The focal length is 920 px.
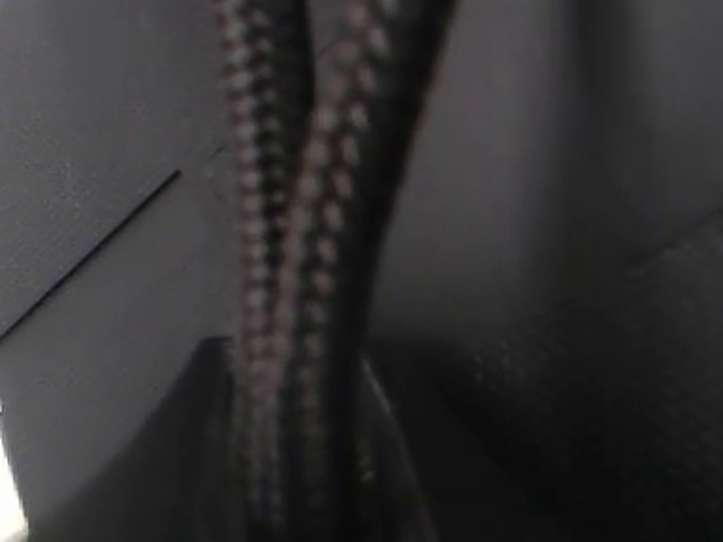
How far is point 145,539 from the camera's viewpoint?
0.07 m

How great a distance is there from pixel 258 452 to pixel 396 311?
0.04m

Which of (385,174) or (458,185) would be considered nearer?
(385,174)

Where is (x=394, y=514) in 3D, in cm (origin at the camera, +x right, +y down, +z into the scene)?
(0.3, 2.1, 8.2)

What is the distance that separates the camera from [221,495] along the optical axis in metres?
0.08

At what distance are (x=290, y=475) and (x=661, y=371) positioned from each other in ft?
0.14

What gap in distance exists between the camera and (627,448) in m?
0.10

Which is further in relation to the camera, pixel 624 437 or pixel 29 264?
pixel 29 264

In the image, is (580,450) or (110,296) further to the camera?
(110,296)

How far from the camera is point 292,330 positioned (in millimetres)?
80

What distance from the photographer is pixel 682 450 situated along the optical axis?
0.10m

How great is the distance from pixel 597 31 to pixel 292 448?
5.6 centimetres

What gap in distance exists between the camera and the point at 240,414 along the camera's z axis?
0.09 metres

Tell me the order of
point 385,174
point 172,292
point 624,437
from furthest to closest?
point 172,292
point 624,437
point 385,174

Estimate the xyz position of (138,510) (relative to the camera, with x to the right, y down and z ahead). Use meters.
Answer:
(-0.018, 0.019, 0.076)

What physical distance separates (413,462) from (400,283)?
37 millimetres

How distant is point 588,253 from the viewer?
4.10 inches

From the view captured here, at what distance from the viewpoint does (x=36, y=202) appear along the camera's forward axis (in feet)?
0.53

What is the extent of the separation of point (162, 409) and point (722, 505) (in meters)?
0.06

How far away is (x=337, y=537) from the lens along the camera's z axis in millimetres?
86

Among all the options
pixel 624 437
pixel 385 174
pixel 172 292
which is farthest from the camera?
pixel 172 292

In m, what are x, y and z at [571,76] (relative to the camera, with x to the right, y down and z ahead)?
(0.023, -0.022, 0.104)

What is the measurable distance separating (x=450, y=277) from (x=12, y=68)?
0.325 ft
